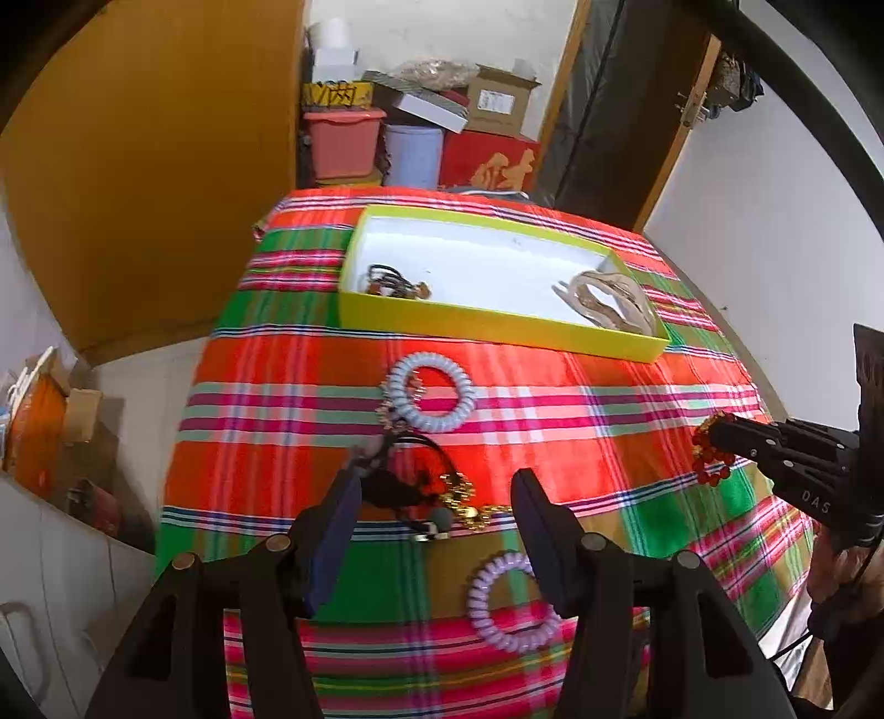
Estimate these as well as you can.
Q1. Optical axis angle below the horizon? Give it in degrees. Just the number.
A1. 48

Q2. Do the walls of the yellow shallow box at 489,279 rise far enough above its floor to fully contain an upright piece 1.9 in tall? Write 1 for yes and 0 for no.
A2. 0

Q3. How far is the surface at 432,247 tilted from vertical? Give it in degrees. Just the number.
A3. 89

